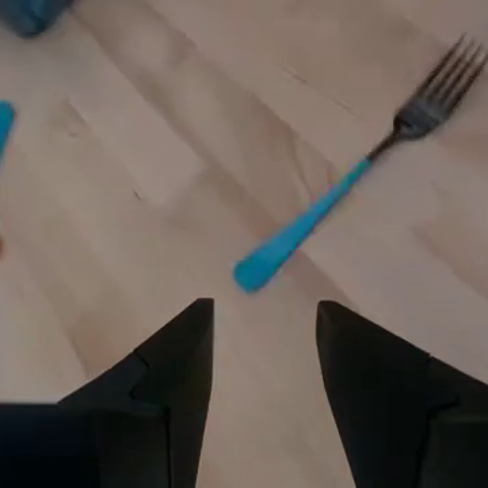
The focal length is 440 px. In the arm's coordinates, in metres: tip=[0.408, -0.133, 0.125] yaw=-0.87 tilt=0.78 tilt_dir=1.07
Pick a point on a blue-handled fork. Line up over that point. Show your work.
Blue-handled fork: at (359, 168)
Going straight down, the gripper lands at: (339, 370)
Offset right in the image ≈ 0.022 m
Offset up in the image ≈ 0.105 m
Image right, in the arm's axes = (cos(yaw), sin(yaw)) = (cos(-0.87), sin(-0.87)) = (0.645, -0.764)
Image up, in the arm's axes = (-sin(yaw), cos(yaw)) = (0.764, 0.645)
Move = offset right · image right + offset up · image up = 0.022 · (0.645, -0.764) + 0.105 · (0.764, 0.645) = (0.094, 0.051) m
New position = tip + move = (0.408, -0.133) + (0.094, 0.051) = (0.502, -0.082) m
Distance to move = √(0.094² + 0.051²) = 0.107 m
Lined up before the move (within 0.02 m)? 0.107 ≥ 0.02, so no
